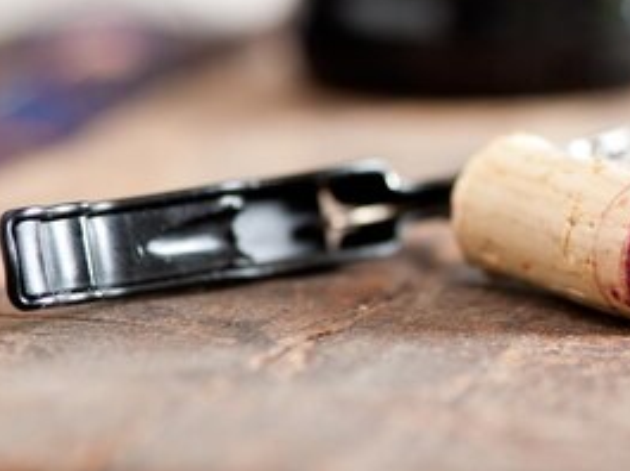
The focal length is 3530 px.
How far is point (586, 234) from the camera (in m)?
0.589
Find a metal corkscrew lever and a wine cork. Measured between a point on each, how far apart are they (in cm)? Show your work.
Metal corkscrew lever: pixel (208, 234), depth ≈ 60.8 cm
Wine cork: pixel (597, 234), depth ≈ 58.7 cm
Gap across the image ≈ 6.8 cm
Depth gap = 60.8 − 58.7 = 2.1 cm
Straight-line distance = √(gap across the image² + depth gap²) = √(6.8² + 2.1²) = 7.1 cm
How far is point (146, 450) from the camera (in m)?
0.511
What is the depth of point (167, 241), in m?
0.601
